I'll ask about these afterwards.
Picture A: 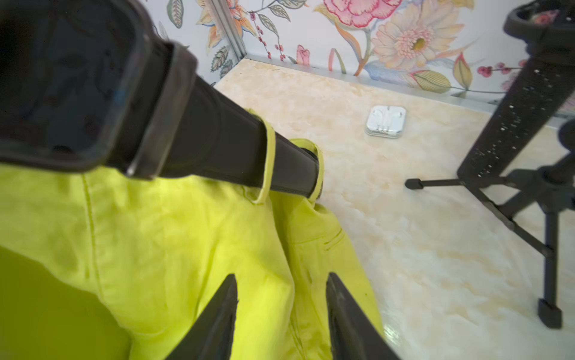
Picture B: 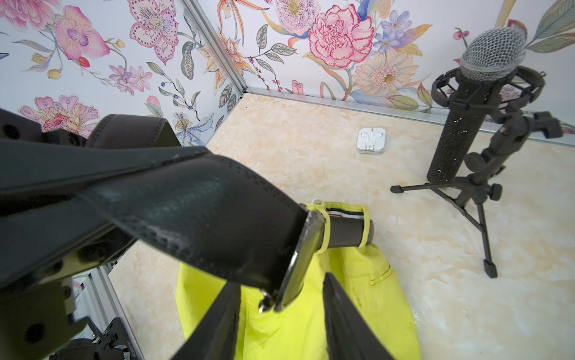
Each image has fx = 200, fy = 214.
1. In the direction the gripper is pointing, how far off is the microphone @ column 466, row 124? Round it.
8 inches
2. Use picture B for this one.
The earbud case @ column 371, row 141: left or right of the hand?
right
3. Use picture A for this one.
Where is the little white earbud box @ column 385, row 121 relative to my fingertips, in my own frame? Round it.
right 7 inches / up 0 inches / forward 11 inches
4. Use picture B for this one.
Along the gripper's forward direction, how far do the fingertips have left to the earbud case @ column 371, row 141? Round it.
15 inches
